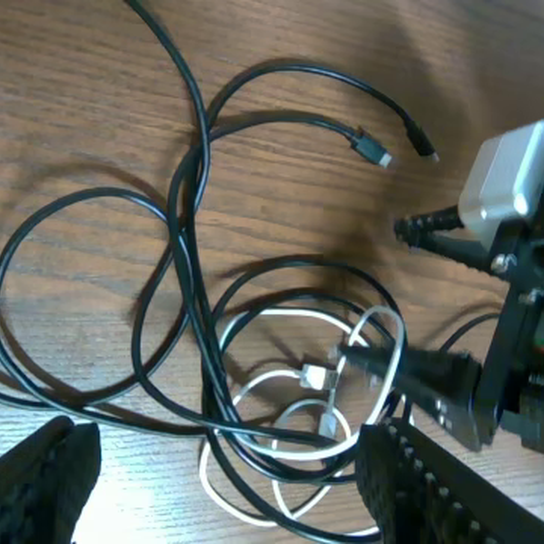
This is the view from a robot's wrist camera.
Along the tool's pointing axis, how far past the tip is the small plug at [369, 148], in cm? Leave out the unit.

22.9

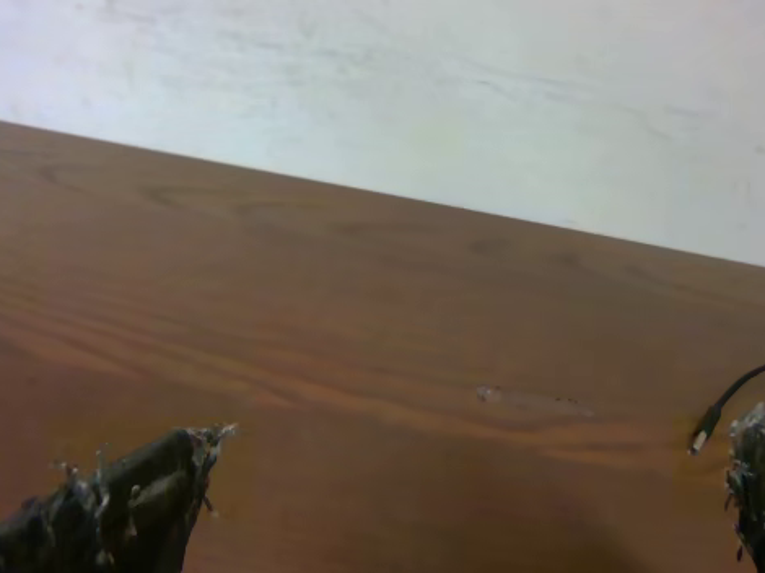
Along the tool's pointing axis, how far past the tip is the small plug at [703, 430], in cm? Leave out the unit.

21.7

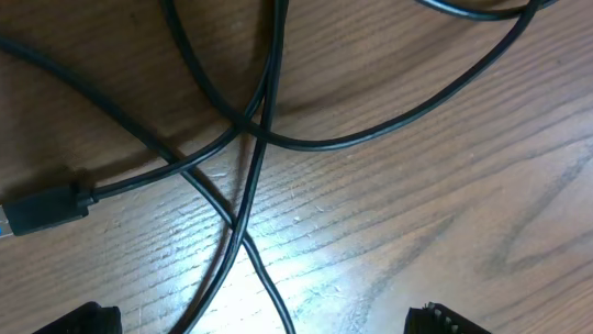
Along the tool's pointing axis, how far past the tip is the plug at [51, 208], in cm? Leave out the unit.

4.9

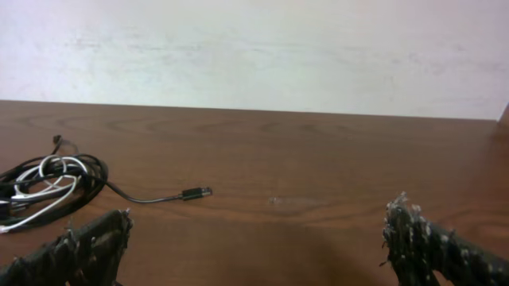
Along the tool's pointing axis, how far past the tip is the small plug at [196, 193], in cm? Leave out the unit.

23.5

